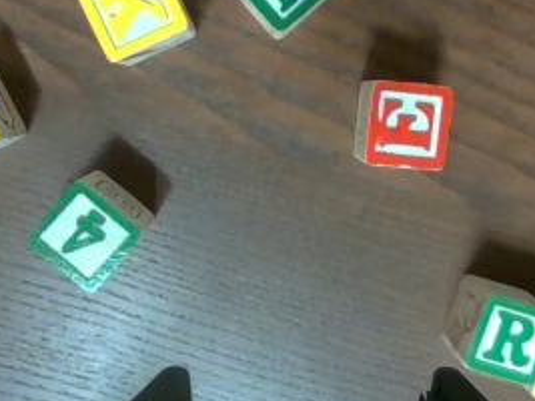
Query: I'm wondering whether the red-lettered cube @ (403, 107) is less wide than 66 mm.
Result: Yes
Query: Please report the distance between the lens and the red-lettered cube @ (403, 107).
Result: ~232 mm
